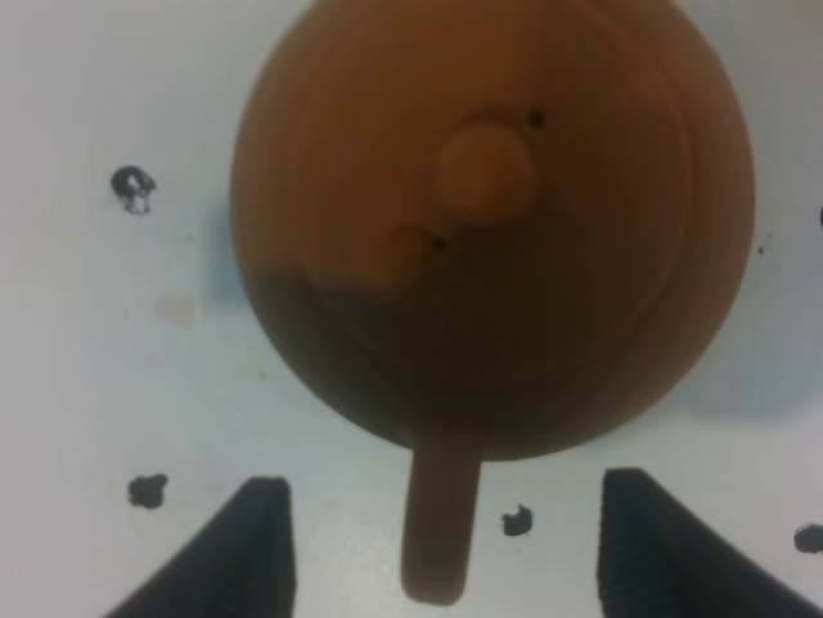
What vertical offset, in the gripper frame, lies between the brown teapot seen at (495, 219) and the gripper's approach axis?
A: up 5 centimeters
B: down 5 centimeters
A: up 5 centimeters
